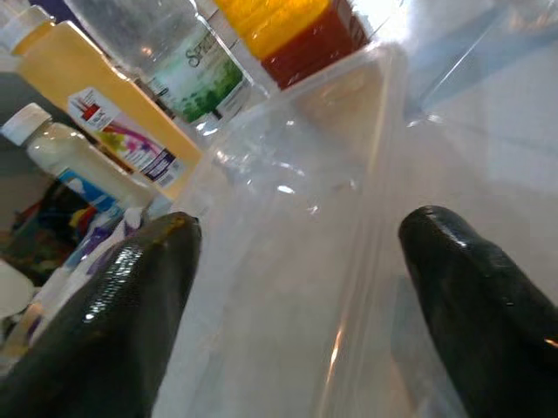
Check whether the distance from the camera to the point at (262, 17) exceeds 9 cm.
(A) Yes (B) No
(A) Yes
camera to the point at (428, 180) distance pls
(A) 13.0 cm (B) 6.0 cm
(A) 13.0 cm
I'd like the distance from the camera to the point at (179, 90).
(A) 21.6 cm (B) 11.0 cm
(A) 21.6 cm
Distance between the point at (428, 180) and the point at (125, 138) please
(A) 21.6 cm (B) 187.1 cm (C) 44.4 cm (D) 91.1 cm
(A) 21.6 cm
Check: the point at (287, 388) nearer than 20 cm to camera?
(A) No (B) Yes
(B) Yes
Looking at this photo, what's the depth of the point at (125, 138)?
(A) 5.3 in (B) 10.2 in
(B) 10.2 in
